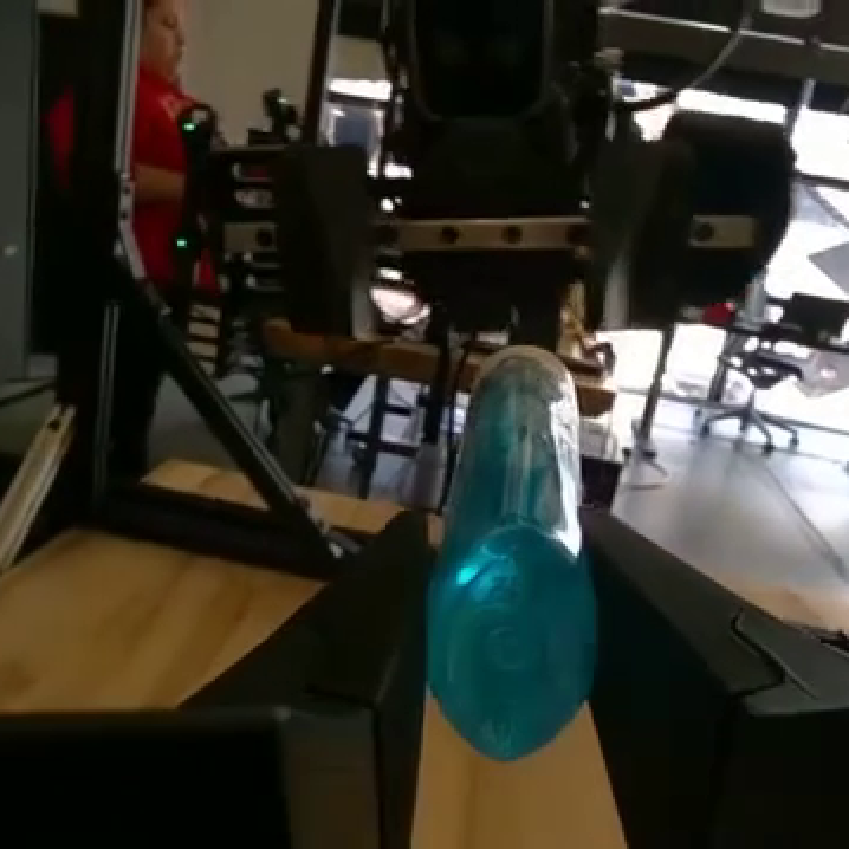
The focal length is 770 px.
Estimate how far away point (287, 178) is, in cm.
23.0
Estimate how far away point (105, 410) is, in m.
0.640
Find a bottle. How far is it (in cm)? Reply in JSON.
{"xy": [514, 592], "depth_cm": 8.6}
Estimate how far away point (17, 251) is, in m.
3.228
